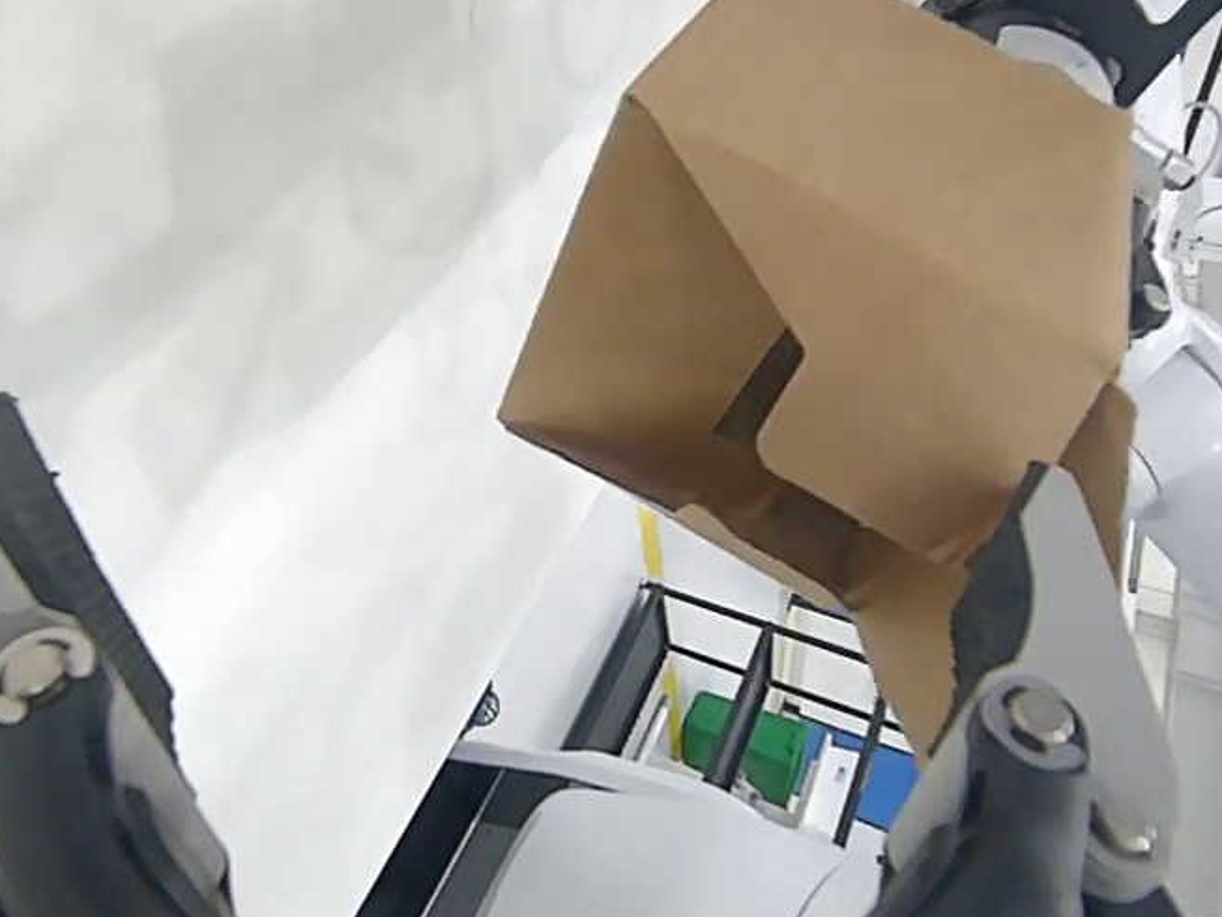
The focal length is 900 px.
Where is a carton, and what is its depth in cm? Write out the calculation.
Position in the image: (841, 279)
Endpoints: (633, 86), (1118, 554)
Size in the image = √((1118 − 633)² + (554 − 86)²) = 674 px
Physical size ≈ 9.8 cm
Distance from the camera = focal length × physical size ÷ size in the image = 900 × 9.8 ÷ 674 = 13.1 cm
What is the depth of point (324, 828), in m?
0.34
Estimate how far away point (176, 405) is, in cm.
21.4
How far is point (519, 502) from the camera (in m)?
0.42
